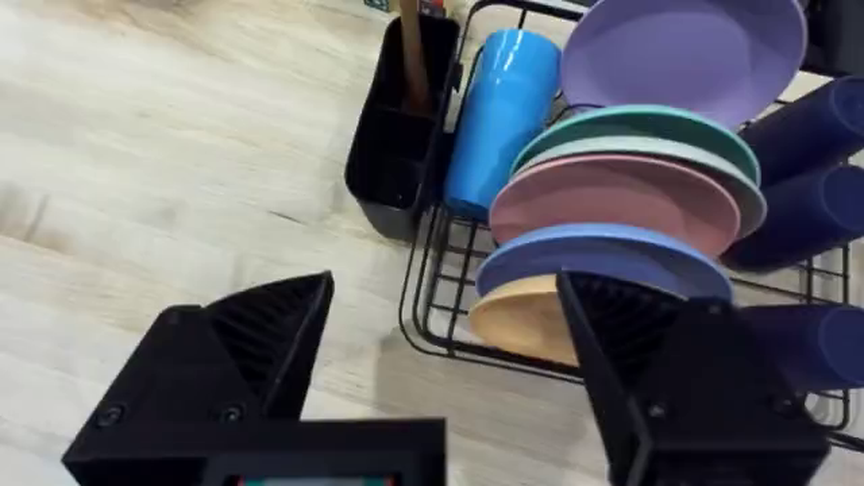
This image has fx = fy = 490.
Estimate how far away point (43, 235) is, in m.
0.44
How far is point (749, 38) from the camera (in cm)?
37.7
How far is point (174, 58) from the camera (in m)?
0.49
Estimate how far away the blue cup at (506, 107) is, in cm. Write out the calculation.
Real span ≈ 15.8 cm
Endpoints: (470, 217), (531, 34)
Span in pixels = √((531 − 470)² + (217 − 34)²) = 193 px
Distance from the camera = focal length × real span ÷ span in pixels = 490 × 15.8 ÷ 193 = 40.1 cm
